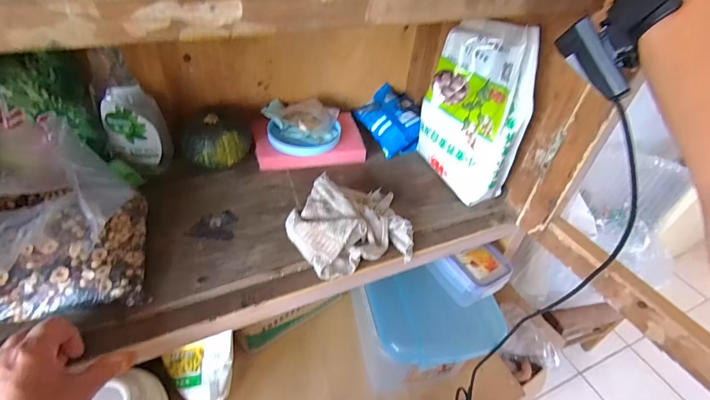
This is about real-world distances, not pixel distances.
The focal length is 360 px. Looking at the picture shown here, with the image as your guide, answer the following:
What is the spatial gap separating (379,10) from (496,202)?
0.376 meters

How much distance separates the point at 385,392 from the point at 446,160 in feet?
1.334

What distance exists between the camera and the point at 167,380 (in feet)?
1.875

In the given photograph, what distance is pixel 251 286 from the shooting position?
1.374 feet

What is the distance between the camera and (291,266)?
0.443m

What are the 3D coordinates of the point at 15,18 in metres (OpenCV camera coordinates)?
(-0.189, -0.101, 0.202)

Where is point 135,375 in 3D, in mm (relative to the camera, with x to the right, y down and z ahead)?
(-297, 237, 490)

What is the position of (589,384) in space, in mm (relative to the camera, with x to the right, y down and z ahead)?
(904, 708, 1394)

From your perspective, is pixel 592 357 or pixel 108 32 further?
pixel 592 357

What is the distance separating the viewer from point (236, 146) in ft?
1.805

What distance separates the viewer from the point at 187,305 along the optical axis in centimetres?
39.3

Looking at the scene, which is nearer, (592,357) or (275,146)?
(275,146)

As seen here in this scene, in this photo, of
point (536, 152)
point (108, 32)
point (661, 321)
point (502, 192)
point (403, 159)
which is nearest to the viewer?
point (108, 32)

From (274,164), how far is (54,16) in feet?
1.252

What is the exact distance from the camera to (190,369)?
539mm

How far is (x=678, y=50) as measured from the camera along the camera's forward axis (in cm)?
22.9

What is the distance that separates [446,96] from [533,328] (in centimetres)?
100.2

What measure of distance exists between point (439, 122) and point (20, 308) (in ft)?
1.835

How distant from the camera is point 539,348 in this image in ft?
3.916

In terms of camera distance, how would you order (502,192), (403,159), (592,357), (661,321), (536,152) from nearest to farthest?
1. (661,321)
2. (536,152)
3. (502,192)
4. (403,159)
5. (592,357)

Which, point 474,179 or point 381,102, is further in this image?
point 381,102

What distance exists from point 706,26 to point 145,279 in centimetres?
52.8

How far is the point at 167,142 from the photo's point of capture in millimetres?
548
